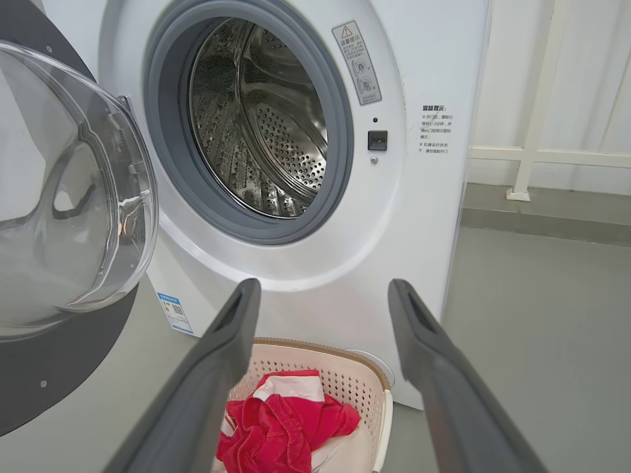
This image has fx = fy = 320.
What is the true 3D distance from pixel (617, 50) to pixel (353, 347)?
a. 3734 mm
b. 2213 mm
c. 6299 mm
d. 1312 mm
d. 1312 mm
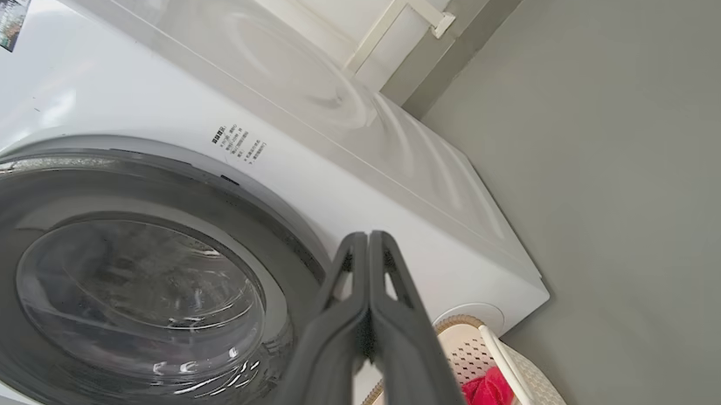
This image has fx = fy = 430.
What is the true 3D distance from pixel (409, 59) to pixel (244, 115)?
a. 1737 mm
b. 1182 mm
b. 1182 mm
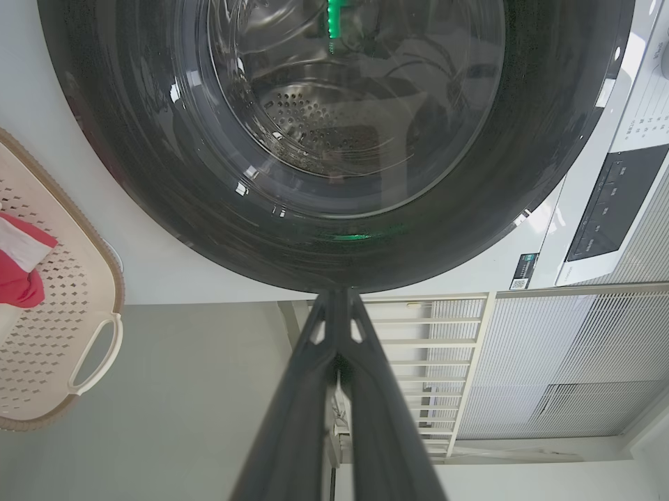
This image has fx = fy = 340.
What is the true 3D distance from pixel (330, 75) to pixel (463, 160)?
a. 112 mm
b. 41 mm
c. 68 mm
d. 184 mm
d. 184 mm
